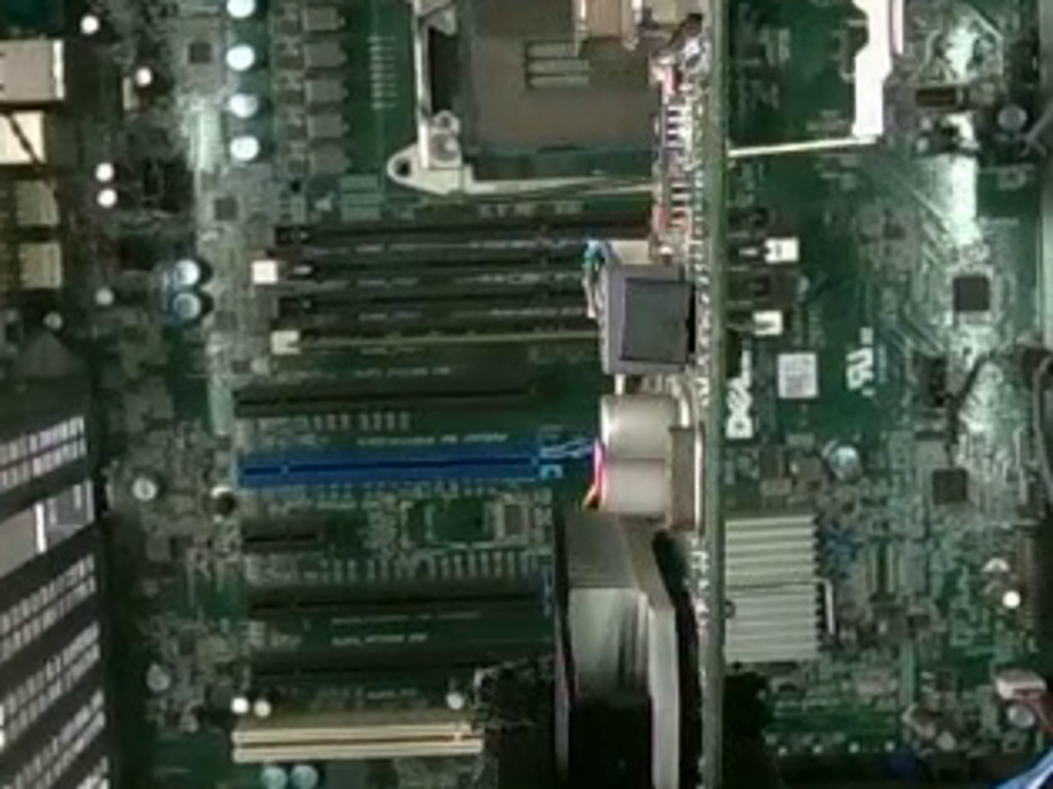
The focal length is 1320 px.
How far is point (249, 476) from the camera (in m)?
0.391
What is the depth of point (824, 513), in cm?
39.9
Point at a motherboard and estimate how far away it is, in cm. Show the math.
Position in the image: (332, 188)
Edges: (24, 307), (1035, 248)
Size in the image = sqrt((1035 - 24)^2 + (307 - 248)^2) = 1013 px
Physical size ≈ 30.1 cm
Depth = focal length * physical size / size in the image = 1320 * 30.1 / 1013 = 39.2 cm
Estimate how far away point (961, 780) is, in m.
0.404
